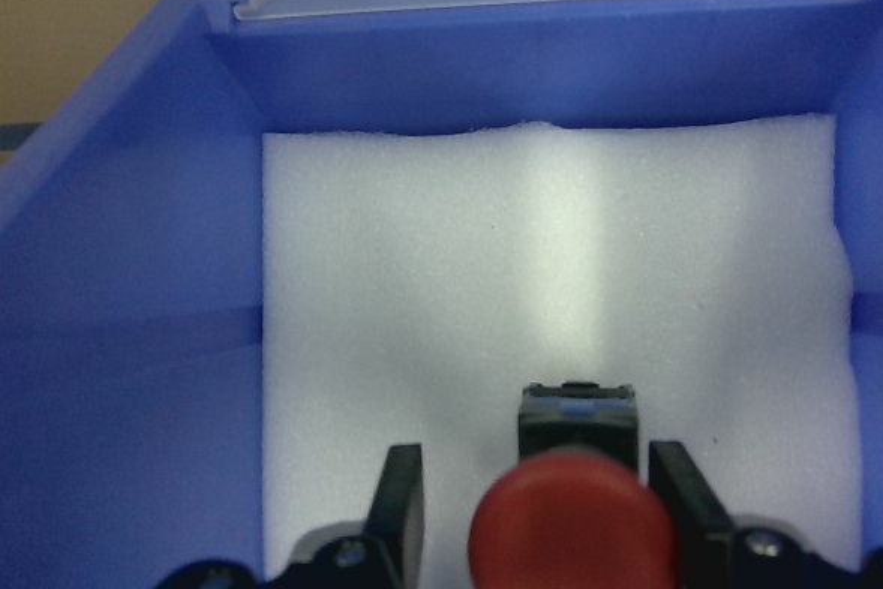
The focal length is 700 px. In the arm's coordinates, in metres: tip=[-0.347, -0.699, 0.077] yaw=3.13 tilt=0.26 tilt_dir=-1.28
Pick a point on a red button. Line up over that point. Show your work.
Red button: pixel (567, 520)
Spot straight below the gripper: (534, 480)
Gap right in the image ≈ 0.007 m
Gap up in the image ≈ -0.003 m
Image right, in the arm's axes = (cos(yaw), sin(yaw)) = (cos(3.13), sin(3.13)) = (-1.000, 0.012)
Image up, in the arm's axes = (-sin(yaw), cos(yaw)) = (-0.012, -1.000)
Move = gap right × image right + gap up × image up = 0.007 × (-1.000, 0.012) + (-0.003) × (-0.012, -1.000) = (-0.007, 0.003) m
New position = tip + move = (-0.347, -0.699) + (-0.007, 0.003) = (-0.354, -0.696) m
Length of the move = √((-0.007)² + 0.003²) = 0.008 m
Lined up already (within 0.02 m)? 0.008 < 0.02, so yes
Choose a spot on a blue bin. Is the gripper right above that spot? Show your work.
Blue bin: pixel (131, 206)
Spot straight below the gripper: (534, 480)
Gap right in the image ≈ -0.084 m
Gap up in the image ≈ 0.062 m
Image right, in the arm's axes = (cos(yaw), sin(yaw)) = (cos(3.13), sin(3.13)) = (-1.000, 0.012)
Image up, in the arm's axes = (-sin(yaw), cos(yaw)) = (-0.012, -1.000)
Move = gap right × image right + gap up × image up = -0.084 × (-1.000, 0.012) + 0.062 × (-0.012, -1.000) = (0.083, -0.063) m
New position = tip + move = (-0.347, -0.699) + (0.083, -0.063) = (-0.264, -0.762) m
Length of the move = √(0.083² + (-0.063)²) = 0.104 m
Lined up (within 0.02 m)? 0.104 ≥ 0.02, so no
